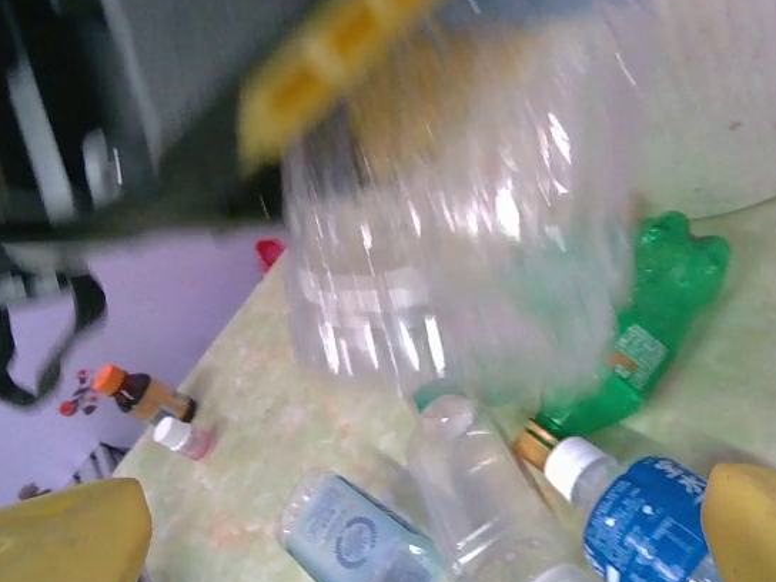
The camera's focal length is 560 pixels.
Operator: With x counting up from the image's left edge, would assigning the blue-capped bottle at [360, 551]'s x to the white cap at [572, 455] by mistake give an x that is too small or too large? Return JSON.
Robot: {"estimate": "too small"}
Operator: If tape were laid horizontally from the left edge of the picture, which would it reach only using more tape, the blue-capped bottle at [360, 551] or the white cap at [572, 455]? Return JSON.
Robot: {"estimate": "the white cap"}
